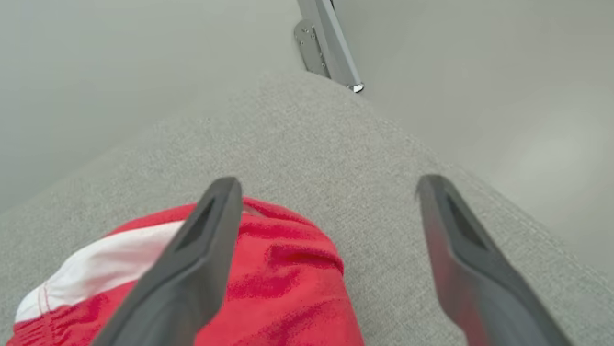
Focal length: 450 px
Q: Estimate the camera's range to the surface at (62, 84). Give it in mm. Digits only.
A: 588
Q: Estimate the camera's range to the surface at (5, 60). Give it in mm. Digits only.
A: 539
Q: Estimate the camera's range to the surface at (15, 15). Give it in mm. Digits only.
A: 513
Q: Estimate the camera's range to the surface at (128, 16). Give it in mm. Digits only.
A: 574
